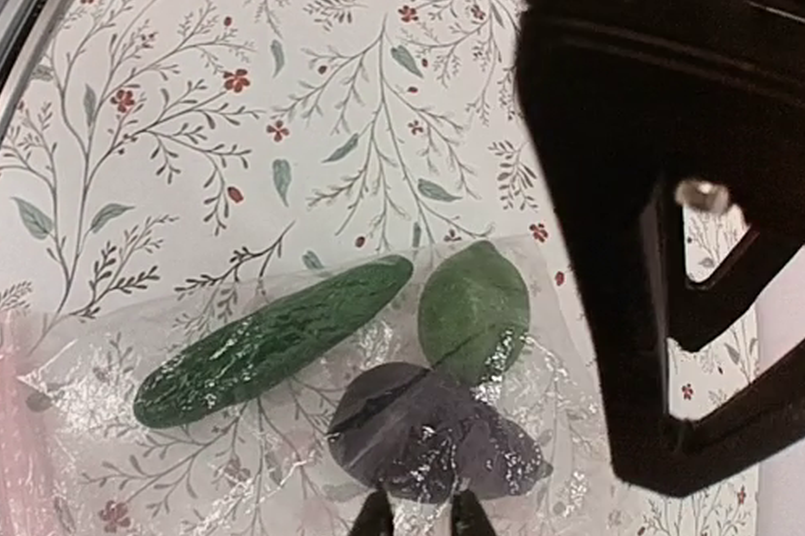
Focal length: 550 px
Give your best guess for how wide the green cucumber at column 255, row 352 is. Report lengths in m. 0.038 m
